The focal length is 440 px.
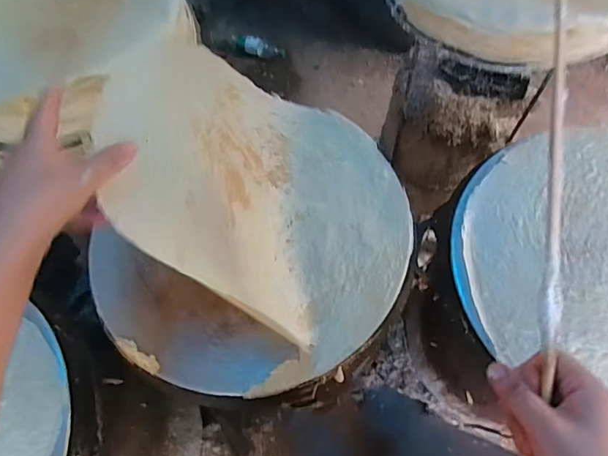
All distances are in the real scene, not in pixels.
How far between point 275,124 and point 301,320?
10.32 inches

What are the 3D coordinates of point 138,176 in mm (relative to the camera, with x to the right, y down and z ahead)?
(-135, -42, 363)

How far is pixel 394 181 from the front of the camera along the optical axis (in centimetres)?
54.4

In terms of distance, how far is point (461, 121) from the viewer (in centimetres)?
86.6

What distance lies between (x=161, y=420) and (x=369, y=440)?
2.335ft

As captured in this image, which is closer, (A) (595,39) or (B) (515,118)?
(A) (595,39)

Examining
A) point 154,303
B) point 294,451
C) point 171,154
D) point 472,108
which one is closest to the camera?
point 171,154

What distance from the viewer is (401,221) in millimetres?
517

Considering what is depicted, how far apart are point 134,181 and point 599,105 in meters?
1.91

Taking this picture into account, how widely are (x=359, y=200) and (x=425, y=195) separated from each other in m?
0.63

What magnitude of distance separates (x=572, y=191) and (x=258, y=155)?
388 millimetres

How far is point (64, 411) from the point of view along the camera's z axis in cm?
43.9

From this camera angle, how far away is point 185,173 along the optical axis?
15.93 inches

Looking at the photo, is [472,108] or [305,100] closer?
[472,108]

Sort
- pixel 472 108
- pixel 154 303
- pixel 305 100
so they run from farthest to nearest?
1. pixel 305 100
2. pixel 472 108
3. pixel 154 303

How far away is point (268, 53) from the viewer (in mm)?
1799

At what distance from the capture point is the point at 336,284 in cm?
48.5

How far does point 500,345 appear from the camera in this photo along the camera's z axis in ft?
1.58

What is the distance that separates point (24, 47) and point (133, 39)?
0.17 meters

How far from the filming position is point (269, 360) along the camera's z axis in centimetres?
45.7

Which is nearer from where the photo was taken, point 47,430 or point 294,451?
point 47,430

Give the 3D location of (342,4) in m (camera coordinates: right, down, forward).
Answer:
(0.157, -0.927, 1.841)

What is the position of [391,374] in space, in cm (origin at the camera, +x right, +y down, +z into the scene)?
(17.8, 30.0, 91.1)
